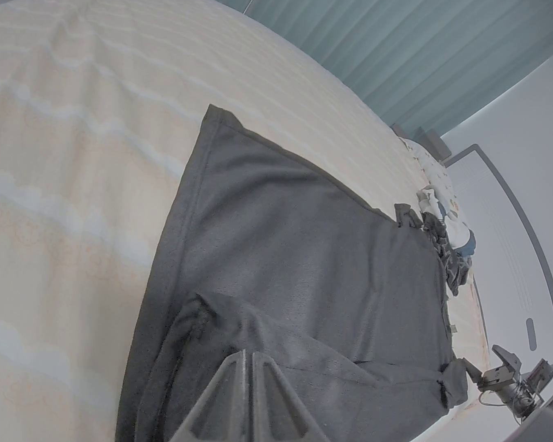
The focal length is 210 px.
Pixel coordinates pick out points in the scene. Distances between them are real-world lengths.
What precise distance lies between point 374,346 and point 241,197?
19.5 centimetres

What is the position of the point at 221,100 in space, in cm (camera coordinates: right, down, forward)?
(-6.3, -14.9, 23.9)

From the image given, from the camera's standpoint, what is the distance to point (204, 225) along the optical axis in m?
0.138

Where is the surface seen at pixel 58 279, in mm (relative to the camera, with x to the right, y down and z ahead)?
(-110, 26, 71)

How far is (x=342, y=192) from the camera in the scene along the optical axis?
289 millimetres

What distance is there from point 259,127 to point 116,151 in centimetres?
17.2

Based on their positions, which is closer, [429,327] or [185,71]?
[185,71]

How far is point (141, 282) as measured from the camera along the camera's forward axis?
0.320 feet

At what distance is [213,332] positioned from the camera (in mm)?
104

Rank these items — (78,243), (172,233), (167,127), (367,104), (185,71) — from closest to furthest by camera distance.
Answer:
(78,243) → (172,233) → (167,127) → (185,71) → (367,104)

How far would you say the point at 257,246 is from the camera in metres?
0.156

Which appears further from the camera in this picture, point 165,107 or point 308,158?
point 308,158

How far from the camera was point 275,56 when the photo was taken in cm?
53.5

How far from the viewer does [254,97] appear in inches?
11.57

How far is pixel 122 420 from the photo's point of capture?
0.182ft

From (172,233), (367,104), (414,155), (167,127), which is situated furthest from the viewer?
(367,104)

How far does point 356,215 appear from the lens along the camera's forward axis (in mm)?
284

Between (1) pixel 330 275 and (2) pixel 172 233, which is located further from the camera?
(1) pixel 330 275

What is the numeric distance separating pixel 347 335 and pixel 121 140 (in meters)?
0.245

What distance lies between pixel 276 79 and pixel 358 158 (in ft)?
0.777

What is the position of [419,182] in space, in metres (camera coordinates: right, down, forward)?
(0.655, -0.186, 0.887)

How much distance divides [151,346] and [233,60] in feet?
1.444

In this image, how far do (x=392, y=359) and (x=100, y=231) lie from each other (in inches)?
11.74
